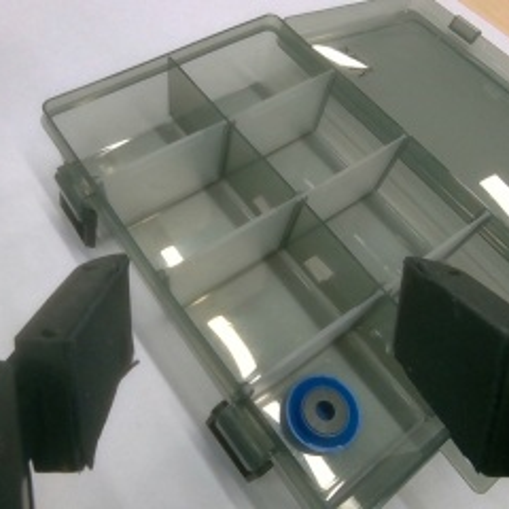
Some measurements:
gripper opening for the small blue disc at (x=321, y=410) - 0.027 m
